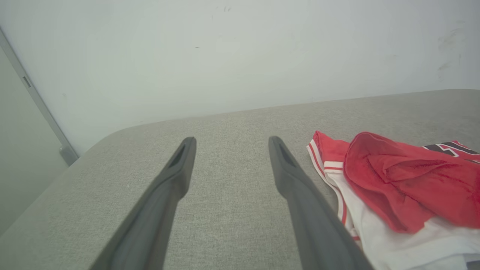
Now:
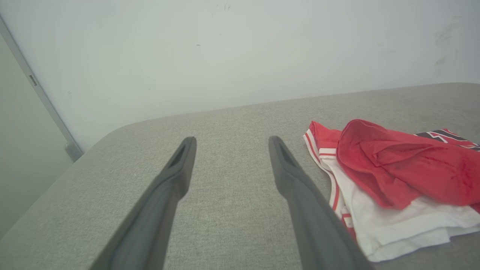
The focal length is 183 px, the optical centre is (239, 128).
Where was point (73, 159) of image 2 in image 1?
[68, 164]
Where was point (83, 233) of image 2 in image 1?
[71, 251]
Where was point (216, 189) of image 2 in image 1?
[213, 204]
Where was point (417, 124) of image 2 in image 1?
[424, 134]
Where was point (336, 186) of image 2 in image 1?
[344, 204]
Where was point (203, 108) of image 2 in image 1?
[201, 112]
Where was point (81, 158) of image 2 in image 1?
[75, 164]
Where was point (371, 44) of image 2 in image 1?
[374, 48]
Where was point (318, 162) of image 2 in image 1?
[323, 176]
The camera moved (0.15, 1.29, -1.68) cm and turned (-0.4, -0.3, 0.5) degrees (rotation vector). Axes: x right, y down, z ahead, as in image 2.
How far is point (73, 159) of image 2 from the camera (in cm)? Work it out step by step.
In image 1: (68, 164)
Lens distortion: too large to triangulate
Estimated depth ≈ 75.7 cm
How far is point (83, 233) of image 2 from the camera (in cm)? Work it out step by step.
In image 1: (71, 251)
Lens distortion: too large to triangulate
Estimated depth ≈ 22.6 cm
